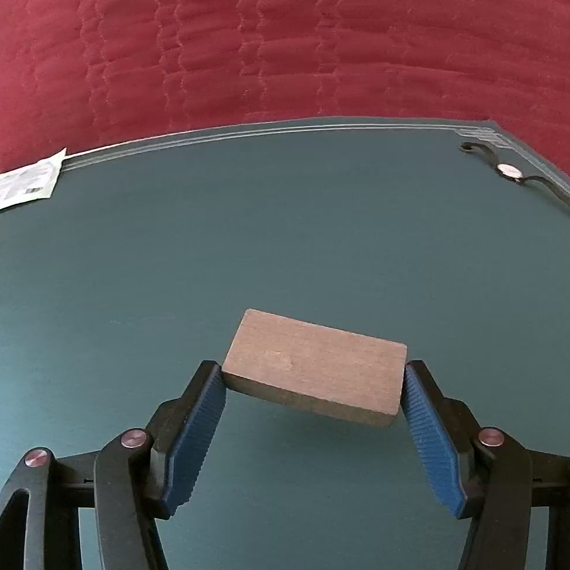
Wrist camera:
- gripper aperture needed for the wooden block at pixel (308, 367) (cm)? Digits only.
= 2.9
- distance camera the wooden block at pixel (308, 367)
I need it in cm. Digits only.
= 11.5
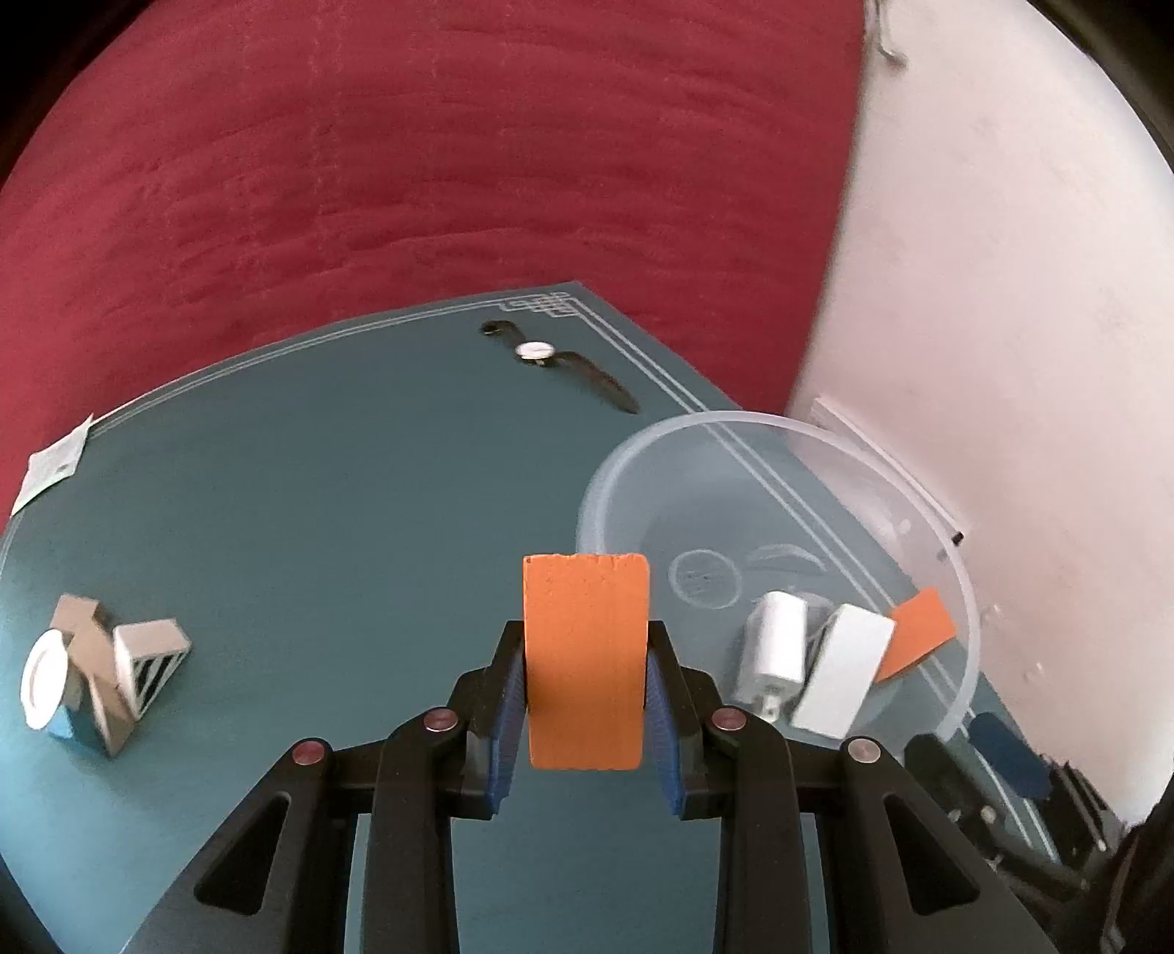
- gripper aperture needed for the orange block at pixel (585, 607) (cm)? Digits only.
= 2.9
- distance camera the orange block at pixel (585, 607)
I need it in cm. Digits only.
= 10.3
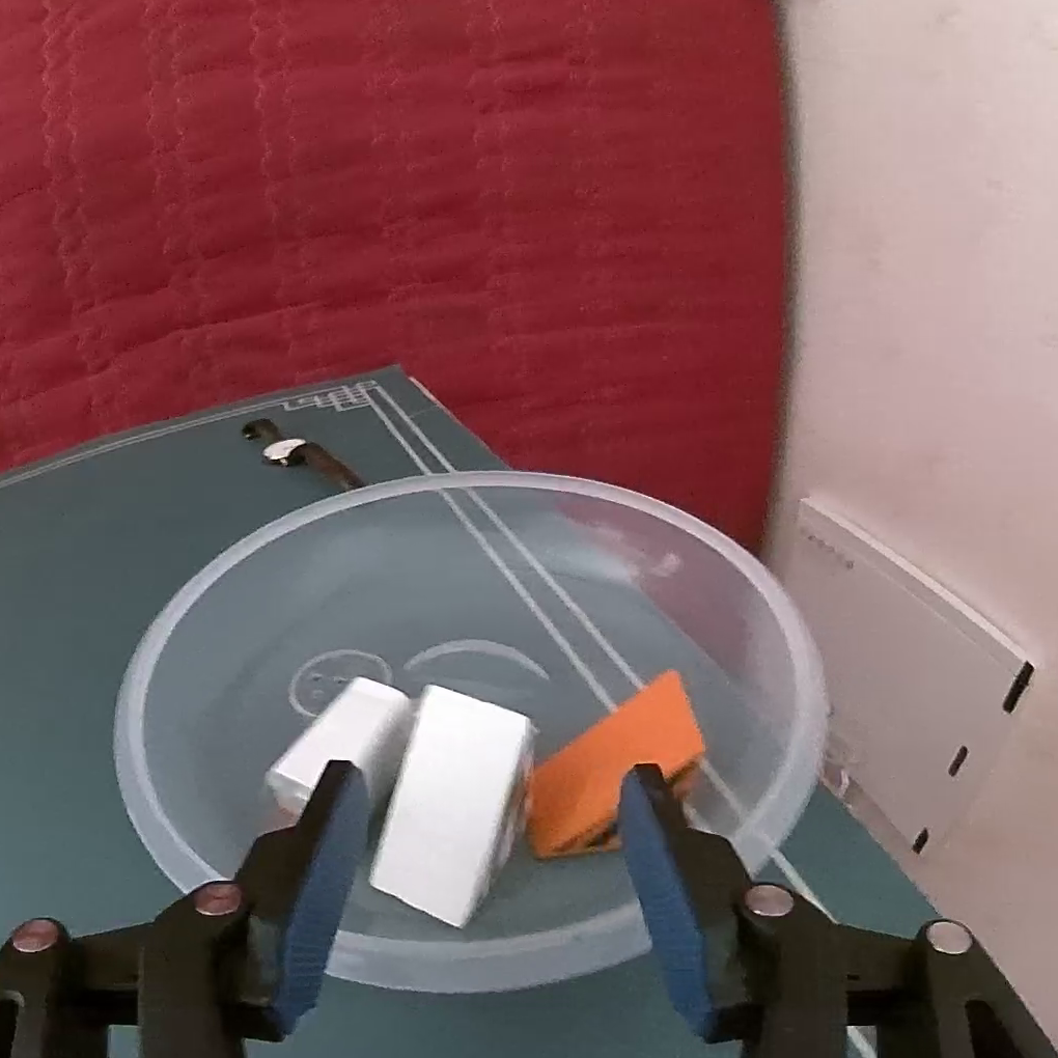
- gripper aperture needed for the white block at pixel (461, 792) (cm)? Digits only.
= 3.5
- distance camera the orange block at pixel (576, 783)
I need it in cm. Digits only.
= 17.4
